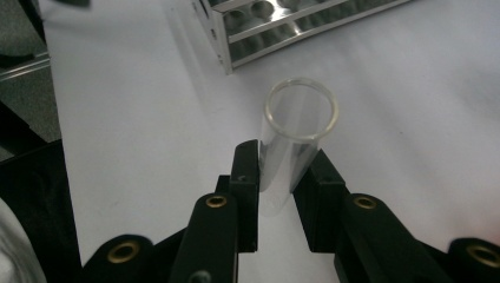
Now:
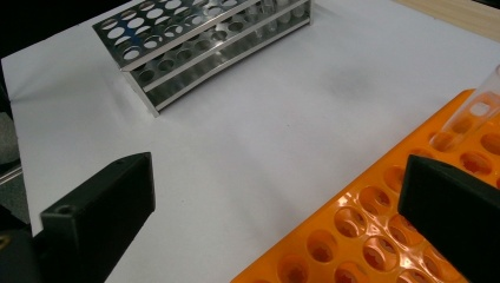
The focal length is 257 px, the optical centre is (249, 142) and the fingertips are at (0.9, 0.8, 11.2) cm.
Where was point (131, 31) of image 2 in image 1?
out of view
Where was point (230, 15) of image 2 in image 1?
out of view
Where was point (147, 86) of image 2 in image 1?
[235, 35]
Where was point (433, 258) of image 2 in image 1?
out of view
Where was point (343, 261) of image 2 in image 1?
out of view
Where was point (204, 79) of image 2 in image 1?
[302, 38]
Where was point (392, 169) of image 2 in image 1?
out of view
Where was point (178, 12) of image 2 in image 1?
out of view
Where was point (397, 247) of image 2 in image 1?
out of view
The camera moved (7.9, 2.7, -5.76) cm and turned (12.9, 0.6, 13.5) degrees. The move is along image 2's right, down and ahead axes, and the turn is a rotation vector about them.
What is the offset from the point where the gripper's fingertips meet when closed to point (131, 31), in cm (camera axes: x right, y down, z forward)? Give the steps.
In image 1: out of view, so can't triangulate
Depth by eye ≈ 26.8 cm
Right of the camera ≈ -12.4 cm
Down from the camera ≈ -11.7 cm
Offset = (right, down, depth) - fingertips = (-12.4, -11.7, 26.8) - (0.9, 0.8, 11.2) = (-13.3, -12.5, 15.6) cm
Would closing now pinch that exact spot? no
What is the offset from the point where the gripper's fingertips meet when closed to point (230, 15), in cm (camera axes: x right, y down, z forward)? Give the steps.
In image 1: out of view, so can't triangulate
Depth by eye ≈ 26.9 cm
Right of the camera = (x - centre x) × depth / focal length = (230 - 249) × 26.9 / 257 = -2.0 cm
Down from the camera = (y - centre y) × depth / focal length = (15 - 142) × 26.9 / 257 = -13.3 cm
Offset = (right, down, depth) - fingertips = (-2.0, -13.3, 26.9) - (0.9, 0.8, 11.2) = (-2.9, -14.1, 15.7) cm
Would closing now pinch that exact spot? no
